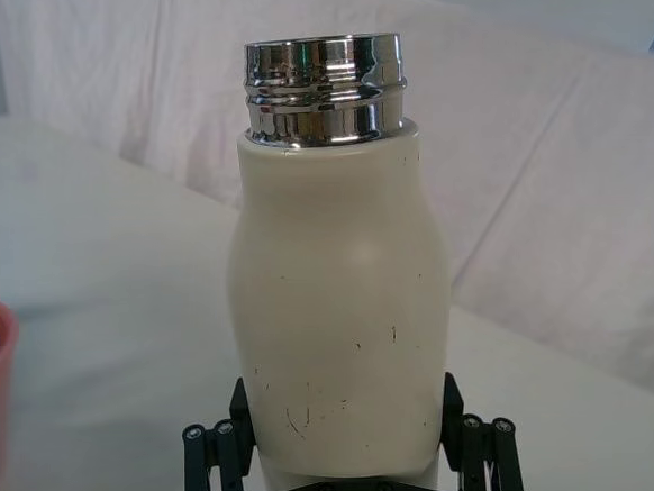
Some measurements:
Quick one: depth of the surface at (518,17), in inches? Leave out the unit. 24.5
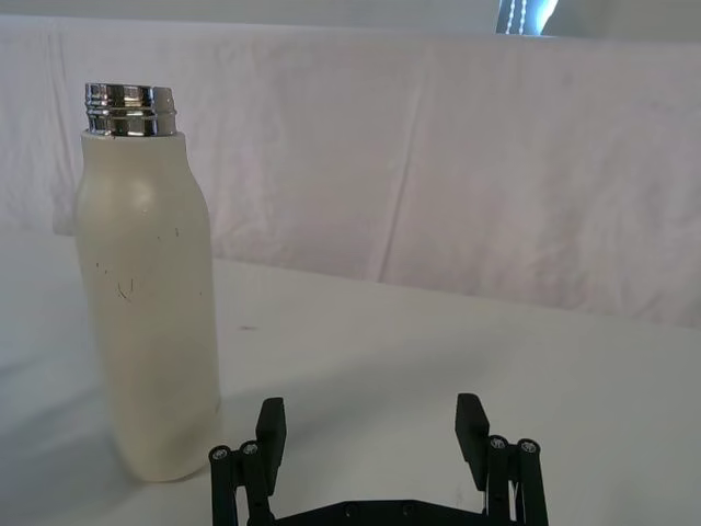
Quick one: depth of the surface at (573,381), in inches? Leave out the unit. 15.4
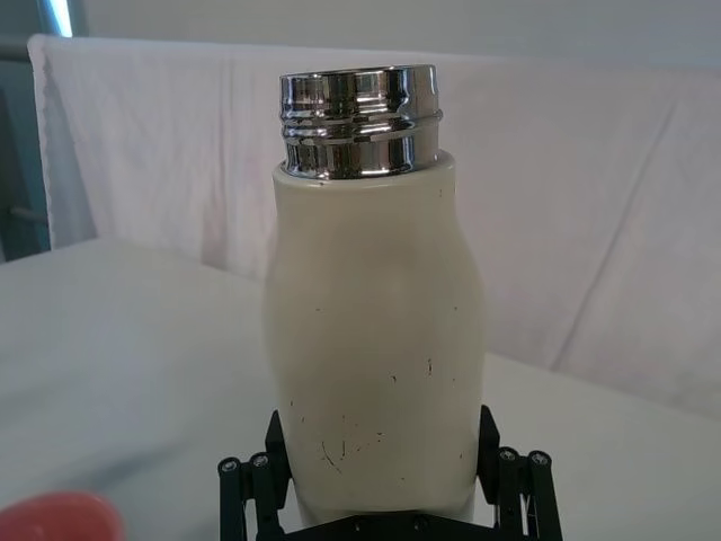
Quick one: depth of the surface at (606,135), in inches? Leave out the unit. 17.0
